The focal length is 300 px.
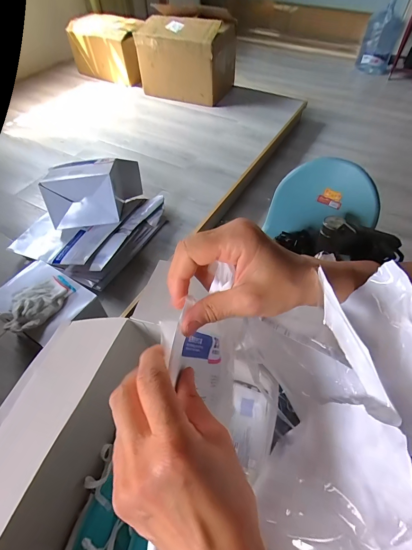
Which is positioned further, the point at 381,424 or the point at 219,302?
the point at 219,302

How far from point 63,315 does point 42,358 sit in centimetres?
35.4

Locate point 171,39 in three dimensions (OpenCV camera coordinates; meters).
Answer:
(-0.166, -1.138, 1.437)

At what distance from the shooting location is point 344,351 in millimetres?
229

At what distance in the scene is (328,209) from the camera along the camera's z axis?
0.88 m

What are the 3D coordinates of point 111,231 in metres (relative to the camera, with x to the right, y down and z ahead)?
(-0.353, -0.162, 1.110)

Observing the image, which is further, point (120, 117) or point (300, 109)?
point (300, 109)

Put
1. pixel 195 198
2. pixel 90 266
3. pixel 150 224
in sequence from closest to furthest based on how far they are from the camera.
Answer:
pixel 90 266
pixel 150 224
pixel 195 198

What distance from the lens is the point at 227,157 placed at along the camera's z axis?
1.42m

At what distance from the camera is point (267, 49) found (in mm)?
2304

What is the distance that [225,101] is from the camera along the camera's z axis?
67.47 inches

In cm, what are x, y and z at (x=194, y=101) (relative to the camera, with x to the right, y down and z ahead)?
(-6.5, -100.9, 173.3)

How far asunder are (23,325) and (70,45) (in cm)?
184.4

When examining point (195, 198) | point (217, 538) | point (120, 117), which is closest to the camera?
point (217, 538)

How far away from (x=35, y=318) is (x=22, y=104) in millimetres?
1729

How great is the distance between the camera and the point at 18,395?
43.7cm

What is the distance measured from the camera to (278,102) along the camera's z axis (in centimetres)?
179.7

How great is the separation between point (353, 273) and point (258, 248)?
106 mm

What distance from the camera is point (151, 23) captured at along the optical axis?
4.651 ft

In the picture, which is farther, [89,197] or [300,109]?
[300,109]

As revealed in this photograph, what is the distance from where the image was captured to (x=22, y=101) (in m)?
1.84

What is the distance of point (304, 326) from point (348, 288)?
85mm

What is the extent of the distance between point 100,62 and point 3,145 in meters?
0.77
